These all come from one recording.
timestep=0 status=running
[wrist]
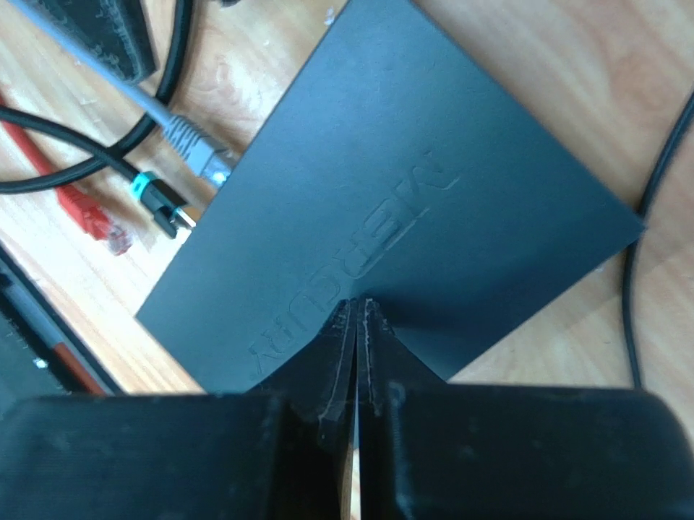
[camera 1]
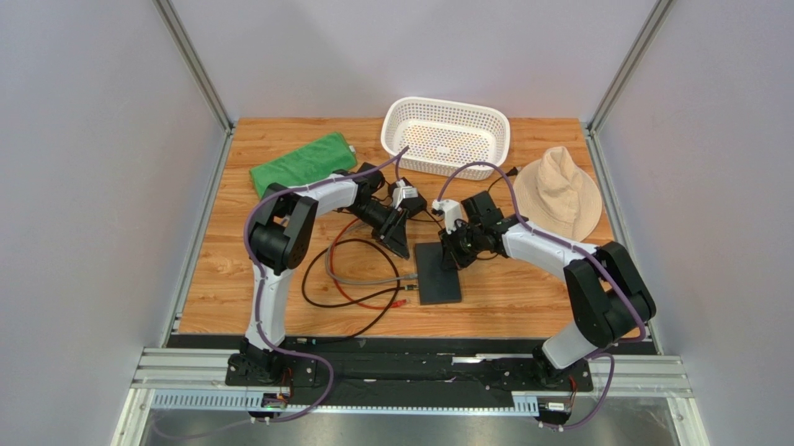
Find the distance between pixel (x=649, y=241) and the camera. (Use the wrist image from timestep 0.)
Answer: About 13.9 cm.
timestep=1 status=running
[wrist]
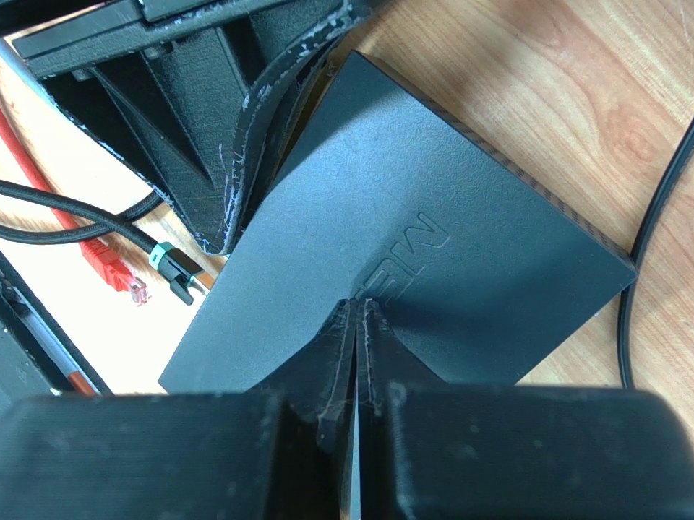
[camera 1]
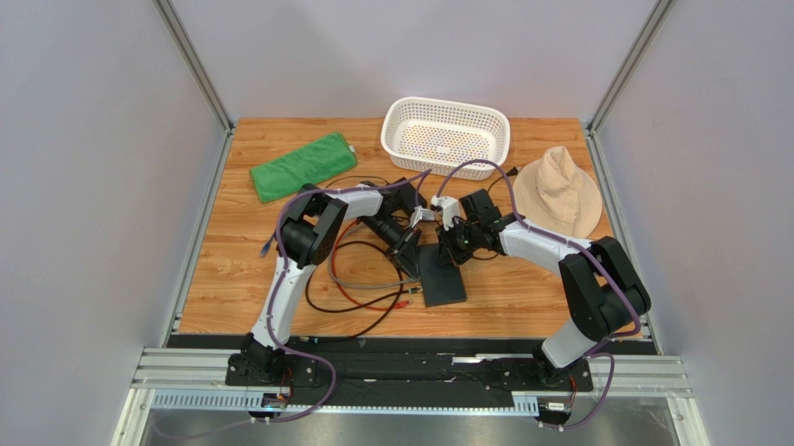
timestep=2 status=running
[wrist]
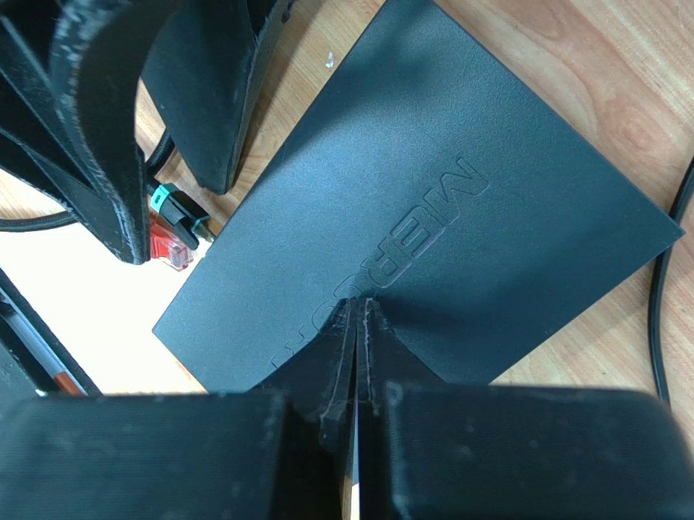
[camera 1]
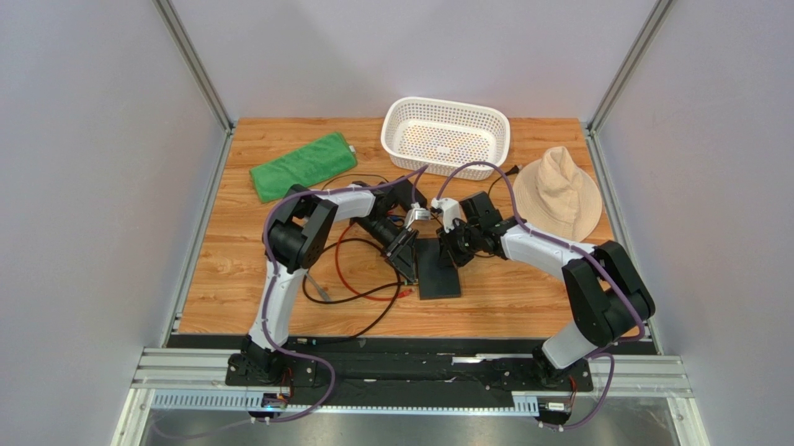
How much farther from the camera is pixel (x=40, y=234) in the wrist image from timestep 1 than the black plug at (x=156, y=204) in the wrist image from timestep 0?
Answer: 5.4 cm.
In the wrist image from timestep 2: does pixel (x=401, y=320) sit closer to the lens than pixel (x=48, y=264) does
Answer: Yes.
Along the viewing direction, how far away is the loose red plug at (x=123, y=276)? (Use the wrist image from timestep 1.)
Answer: About 22.3 cm.
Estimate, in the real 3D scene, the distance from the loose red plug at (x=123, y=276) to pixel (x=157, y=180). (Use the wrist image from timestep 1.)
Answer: About 8.9 cm.
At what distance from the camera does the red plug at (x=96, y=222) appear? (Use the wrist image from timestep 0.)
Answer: About 21.4 cm.
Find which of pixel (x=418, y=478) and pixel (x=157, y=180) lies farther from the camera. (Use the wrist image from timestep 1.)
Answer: Pixel (x=157, y=180).
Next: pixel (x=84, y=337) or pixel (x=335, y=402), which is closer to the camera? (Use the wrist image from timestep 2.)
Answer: Pixel (x=335, y=402).
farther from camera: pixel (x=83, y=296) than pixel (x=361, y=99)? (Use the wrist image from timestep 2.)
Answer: Yes.
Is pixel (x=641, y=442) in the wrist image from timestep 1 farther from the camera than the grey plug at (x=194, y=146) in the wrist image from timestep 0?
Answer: No.
